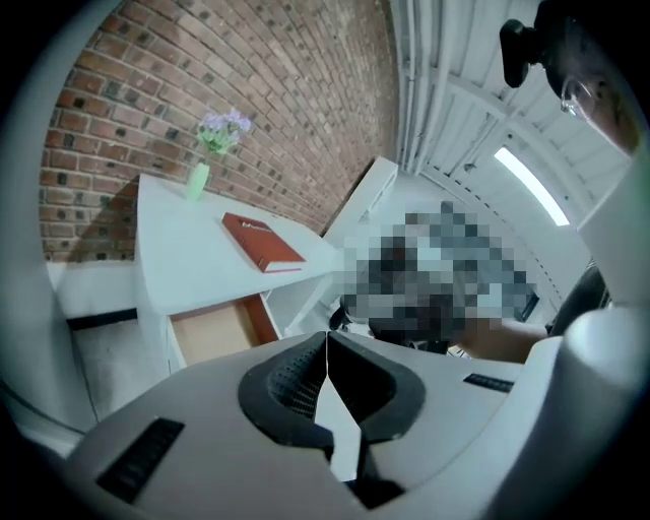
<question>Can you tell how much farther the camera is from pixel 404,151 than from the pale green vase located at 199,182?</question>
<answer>around 174.2 cm</answer>
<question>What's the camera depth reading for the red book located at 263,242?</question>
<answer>around 42.2 cm</answer>
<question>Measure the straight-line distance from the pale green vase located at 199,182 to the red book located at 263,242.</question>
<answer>around 31.8 cm</answer>
